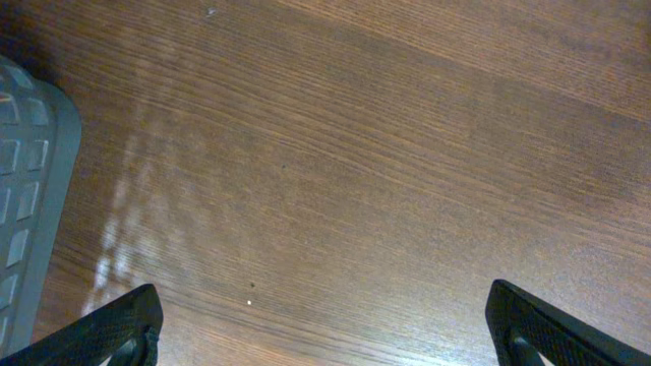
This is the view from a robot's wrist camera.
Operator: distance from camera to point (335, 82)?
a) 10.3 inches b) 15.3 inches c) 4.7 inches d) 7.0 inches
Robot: a
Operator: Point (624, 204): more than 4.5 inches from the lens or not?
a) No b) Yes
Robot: b
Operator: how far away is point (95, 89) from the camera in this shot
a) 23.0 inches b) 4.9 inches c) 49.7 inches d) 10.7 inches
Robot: d
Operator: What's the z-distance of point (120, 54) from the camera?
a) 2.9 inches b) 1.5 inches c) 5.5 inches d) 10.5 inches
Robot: d
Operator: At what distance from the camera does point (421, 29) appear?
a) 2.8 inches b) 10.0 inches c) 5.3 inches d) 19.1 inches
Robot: b
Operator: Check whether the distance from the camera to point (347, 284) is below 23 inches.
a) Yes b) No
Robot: a
